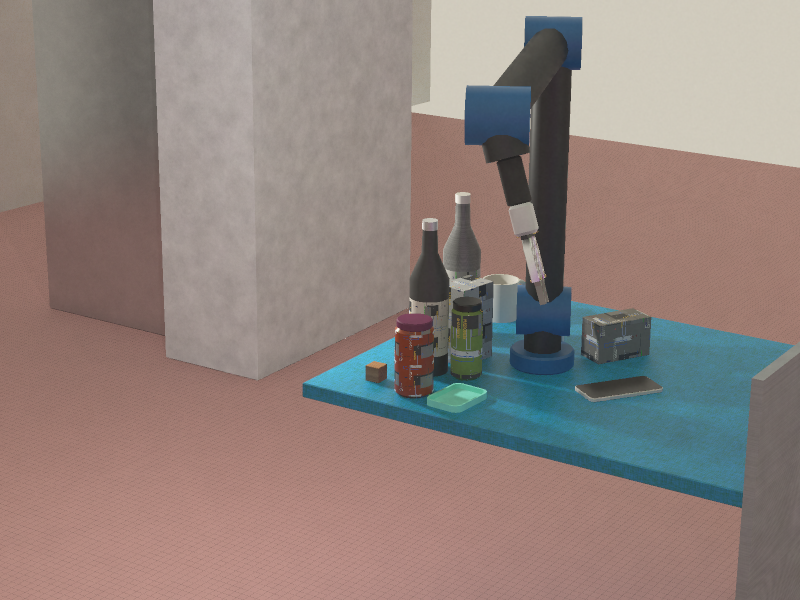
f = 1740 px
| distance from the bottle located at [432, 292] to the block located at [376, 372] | 0.6 feet |
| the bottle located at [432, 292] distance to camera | 10.8 feet |
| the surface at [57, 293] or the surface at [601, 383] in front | the surface at [601, 383] |
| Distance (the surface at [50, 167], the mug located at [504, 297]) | 7.8 feet |
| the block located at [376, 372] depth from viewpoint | 10.8 feet |
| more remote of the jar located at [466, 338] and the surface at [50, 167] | the surface at [50, 167] |
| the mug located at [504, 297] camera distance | 11.9 feet |
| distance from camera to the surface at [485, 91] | 9.1 feet |
